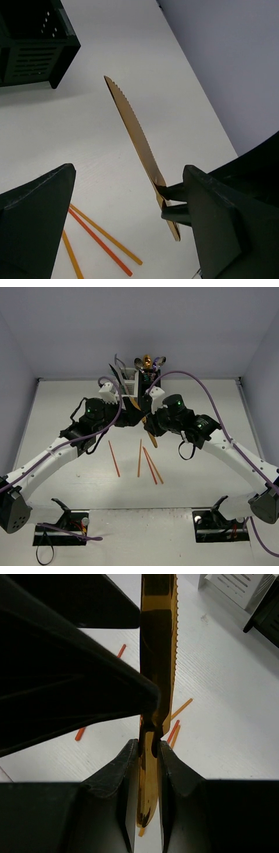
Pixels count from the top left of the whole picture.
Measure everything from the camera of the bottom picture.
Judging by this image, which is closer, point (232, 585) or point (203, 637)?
point (232, 585)

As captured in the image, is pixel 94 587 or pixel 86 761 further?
pixel 86 761

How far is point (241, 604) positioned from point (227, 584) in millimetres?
40

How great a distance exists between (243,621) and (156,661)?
0.335 m

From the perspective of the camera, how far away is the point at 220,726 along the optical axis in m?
0.367

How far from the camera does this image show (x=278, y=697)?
14.07 inches

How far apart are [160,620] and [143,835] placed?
13.81 inches

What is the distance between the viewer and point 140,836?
366 millimetres

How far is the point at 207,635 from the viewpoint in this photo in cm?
38.7

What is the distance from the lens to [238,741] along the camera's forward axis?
35.9cm

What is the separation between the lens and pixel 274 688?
36.0 centimetres

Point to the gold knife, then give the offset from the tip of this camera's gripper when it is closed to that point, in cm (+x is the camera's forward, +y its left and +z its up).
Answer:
(158, 644), offset (-3.4, -0.5, 5.5)

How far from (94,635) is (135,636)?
74 millimetres

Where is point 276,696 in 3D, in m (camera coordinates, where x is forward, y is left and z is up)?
(0.358, -0.220, 0.028)

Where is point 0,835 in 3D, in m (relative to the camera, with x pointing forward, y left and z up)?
(0.030, 0.018, -0.016)

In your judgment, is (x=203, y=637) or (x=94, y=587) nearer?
(x=94, y=587)

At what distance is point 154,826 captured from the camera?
14.34 inches

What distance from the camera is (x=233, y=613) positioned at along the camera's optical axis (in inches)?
15.11
